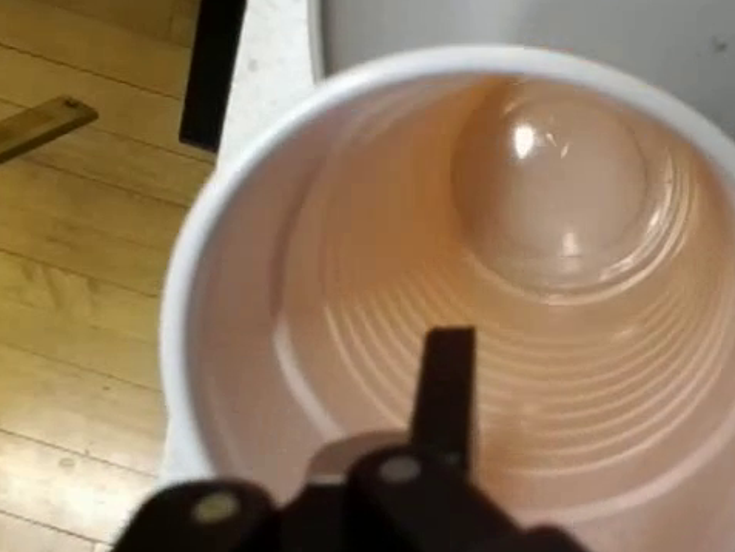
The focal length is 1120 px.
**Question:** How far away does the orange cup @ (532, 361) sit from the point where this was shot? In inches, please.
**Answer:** about 9.1 in

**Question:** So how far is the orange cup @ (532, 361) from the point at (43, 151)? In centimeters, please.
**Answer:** about 112.4 cm

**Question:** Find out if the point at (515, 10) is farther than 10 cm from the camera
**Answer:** yes

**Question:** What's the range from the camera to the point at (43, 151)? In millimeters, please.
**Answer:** about 1277 mm

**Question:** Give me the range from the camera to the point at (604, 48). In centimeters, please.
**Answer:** about 24.7 cm

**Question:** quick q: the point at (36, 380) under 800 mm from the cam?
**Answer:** no

